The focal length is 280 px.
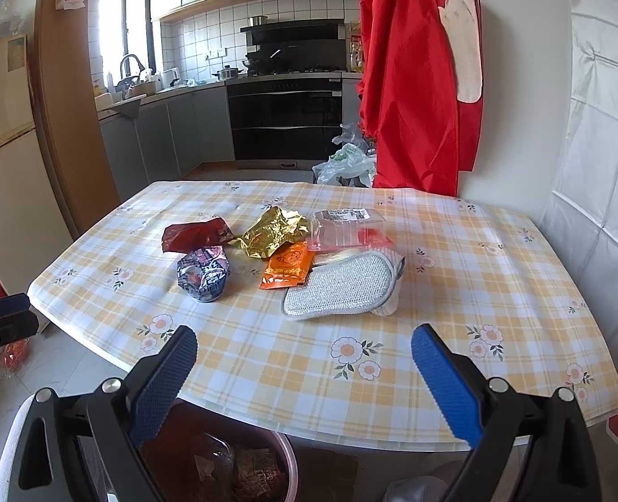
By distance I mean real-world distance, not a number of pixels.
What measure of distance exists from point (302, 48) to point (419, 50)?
1.960 metres

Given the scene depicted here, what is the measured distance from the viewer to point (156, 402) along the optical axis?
7.1 cm

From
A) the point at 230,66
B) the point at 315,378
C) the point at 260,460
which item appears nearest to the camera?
the point at 315,378

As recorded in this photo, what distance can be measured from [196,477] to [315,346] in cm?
39.0

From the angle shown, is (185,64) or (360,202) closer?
(360,202)

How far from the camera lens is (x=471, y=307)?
36.0 centimetres

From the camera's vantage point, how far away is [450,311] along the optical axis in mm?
358

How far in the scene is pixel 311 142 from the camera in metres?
2.001

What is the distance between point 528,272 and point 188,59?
3135mm

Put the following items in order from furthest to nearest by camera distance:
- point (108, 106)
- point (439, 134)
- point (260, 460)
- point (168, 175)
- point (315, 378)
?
point (168, 175), point (108, 106), point (439, 134), point (260, 460), point (315, 378)

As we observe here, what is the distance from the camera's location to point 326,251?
1.400 feet

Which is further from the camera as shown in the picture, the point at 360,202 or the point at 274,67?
the point at 274,67

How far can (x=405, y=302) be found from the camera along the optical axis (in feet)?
1.241

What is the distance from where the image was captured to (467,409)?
6.3cm

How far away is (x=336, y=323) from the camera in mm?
354

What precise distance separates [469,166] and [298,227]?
0.436 meters

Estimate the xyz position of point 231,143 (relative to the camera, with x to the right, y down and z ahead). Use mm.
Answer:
(-634, -890, 2101)

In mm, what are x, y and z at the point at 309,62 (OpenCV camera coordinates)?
(13, -1603, 1959)

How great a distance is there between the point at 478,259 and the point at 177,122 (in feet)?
6.891

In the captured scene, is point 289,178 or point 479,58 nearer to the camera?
point 479,58

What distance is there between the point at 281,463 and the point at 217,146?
2278mm

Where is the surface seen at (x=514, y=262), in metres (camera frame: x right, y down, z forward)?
(0.403, 0.022, 0.432)

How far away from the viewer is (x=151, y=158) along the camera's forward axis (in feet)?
5.142
